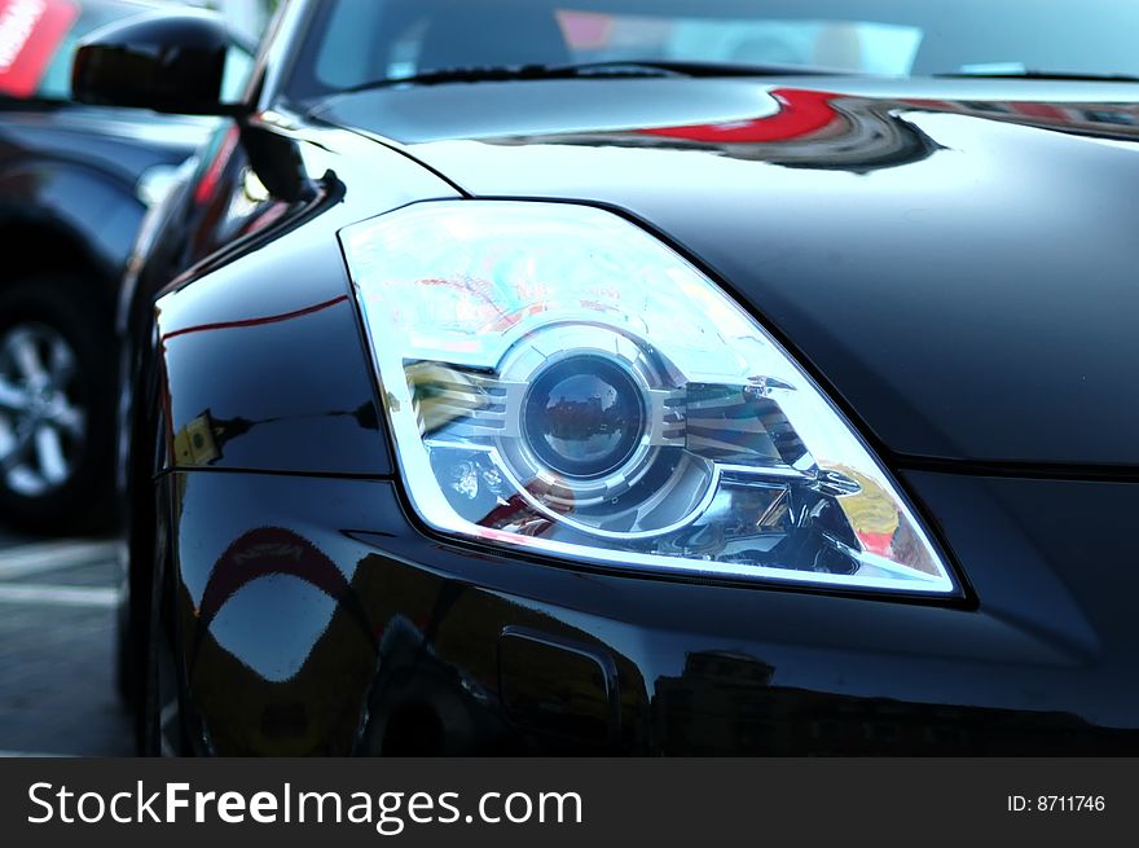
Prompt: Give the depth of the car side mirror relative to the camera. Use a full sentence.
Response: Looking through the camera, the car side mirror is about 2.59 m away.

Prompt: What's the spatial distance between the car side mirror at x=155, y=64 and the headlight lens at x=615, y=403? Use a full sentence.
Response: From the car side mirror at x=155, y=64 to the headlight lens at x=615, y=403 it is 1.21 m.

